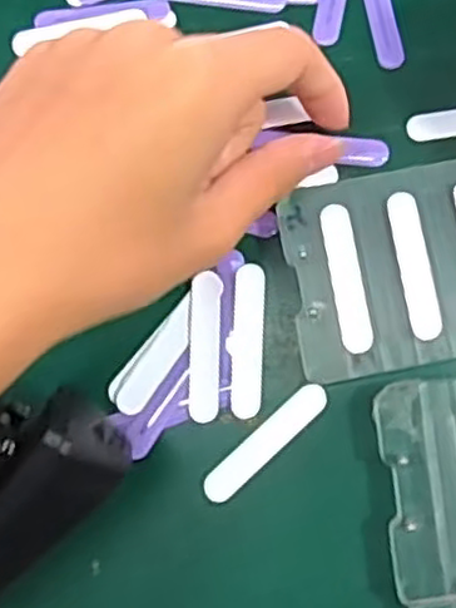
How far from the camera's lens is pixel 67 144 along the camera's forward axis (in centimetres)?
22.0

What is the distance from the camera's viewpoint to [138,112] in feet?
0.714

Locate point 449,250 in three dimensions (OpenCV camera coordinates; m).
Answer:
(0.077, -0.019, 0.280)

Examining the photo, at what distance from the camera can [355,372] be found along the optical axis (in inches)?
11.04

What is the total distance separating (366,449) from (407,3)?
6.55 inches

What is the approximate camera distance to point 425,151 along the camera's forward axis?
0.961 ft

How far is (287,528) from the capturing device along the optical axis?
0.957 feet

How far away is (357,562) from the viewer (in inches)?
11.21

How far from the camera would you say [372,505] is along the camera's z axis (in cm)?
28.5

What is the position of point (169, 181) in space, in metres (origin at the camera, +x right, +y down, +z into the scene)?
(-0.015, -0.034, 0.227)

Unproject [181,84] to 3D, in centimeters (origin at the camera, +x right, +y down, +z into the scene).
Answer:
(-1.2, -5.9, 21.8)

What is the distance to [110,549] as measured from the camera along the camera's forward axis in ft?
0.973

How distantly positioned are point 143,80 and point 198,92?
0.58 inches

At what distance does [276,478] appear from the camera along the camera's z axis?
0.293 m
